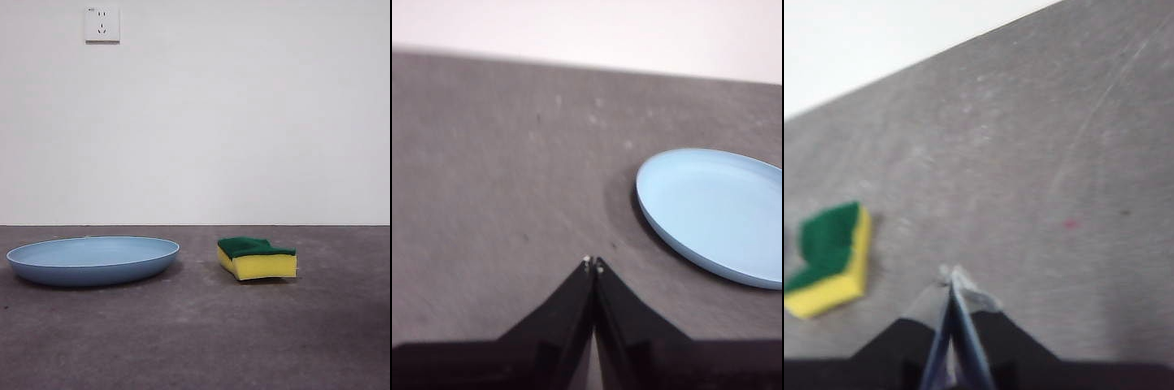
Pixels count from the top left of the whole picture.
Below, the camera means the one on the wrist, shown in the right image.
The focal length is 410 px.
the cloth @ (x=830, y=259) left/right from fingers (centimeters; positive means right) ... -9.9
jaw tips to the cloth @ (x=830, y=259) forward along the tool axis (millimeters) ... 182
